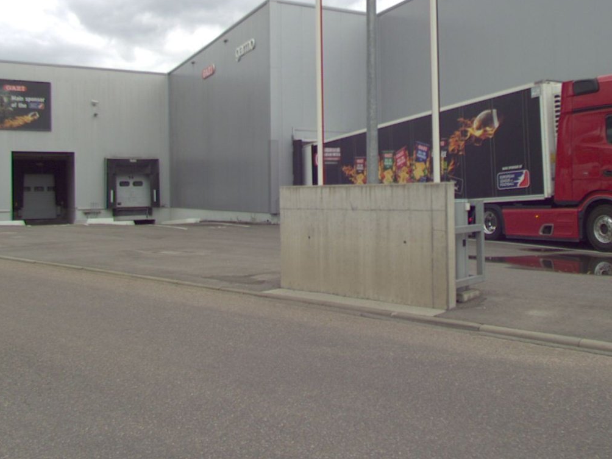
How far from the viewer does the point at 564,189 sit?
558 inches

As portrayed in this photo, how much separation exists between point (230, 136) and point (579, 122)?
1975cm

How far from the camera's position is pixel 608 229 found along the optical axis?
516 inches

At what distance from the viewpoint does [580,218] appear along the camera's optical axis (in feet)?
45.2

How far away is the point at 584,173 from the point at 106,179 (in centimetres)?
3223

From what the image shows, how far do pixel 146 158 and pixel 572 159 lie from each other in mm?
32186

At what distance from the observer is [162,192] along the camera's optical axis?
137ft

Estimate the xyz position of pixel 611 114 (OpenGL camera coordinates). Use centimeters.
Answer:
(687, 250, -1335)

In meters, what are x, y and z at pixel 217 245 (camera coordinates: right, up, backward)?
(-2.45, -0.42, -17.03)

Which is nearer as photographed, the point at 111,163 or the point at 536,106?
the point at 536,106

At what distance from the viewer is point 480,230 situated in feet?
24.3

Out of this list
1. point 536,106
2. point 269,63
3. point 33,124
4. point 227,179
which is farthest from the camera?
point 33,124

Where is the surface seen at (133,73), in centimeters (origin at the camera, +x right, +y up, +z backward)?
(-1153, 1020, -4044)

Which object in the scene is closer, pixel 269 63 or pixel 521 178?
pixel 521 178

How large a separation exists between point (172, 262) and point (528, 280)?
7.02 meters

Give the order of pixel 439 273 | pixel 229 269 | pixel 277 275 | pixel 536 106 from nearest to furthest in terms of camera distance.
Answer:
pixel 439 273, pixel 277 275, pixel 229 269, pixel 536 106

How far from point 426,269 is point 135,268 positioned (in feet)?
21.6

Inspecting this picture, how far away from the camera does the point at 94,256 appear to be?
14114mm

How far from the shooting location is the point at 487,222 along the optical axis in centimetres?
758

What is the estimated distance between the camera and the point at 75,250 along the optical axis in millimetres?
15875

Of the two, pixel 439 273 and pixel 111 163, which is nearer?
pixel 439 273

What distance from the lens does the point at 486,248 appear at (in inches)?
295

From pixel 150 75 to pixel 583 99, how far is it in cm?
3307
